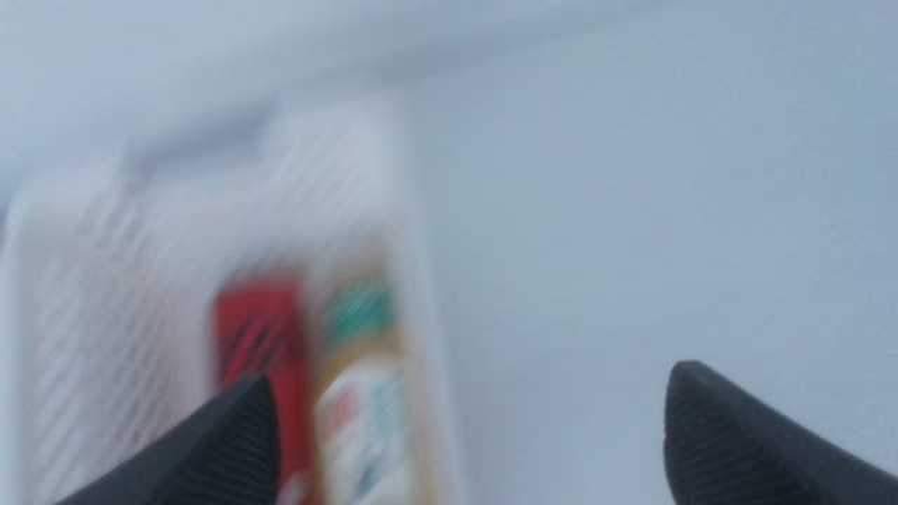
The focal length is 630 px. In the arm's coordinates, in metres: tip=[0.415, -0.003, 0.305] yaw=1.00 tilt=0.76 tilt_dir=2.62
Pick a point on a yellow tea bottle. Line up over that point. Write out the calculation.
Yellow tea bottle: pixel (362, 413)
Where the gripper would land: (491, 475)
Gap right in the picture ≈ -0.071 m
Gap up in the picture ≈ 0.035 m
Picture right, in the arm's axes = (cos(yaw), sin(yaw)) = (cos(1.00), sin(1.00)) = (0.540, 0.841)
Picture up, in the arm's axes = (-sin(yaw), cos(yaw)) = (-0.841, 0.540)
Move = gap right * picture right + gap up * picture up = -0.071 * (0.540, 0.841) + 0.035 * (-0.841, 0.540) = (-0.068, -0.041) m
New position = tip + move = (0.415, -0.003) + (-0.068, -0.041) = (0.347, -0.044) m
Length of the move = sqrt((-0.068)^2 + (-0.041)^2) = 0.079 m
Already lined up (within 0.02 m)? 0.079 >= 0.02, so no
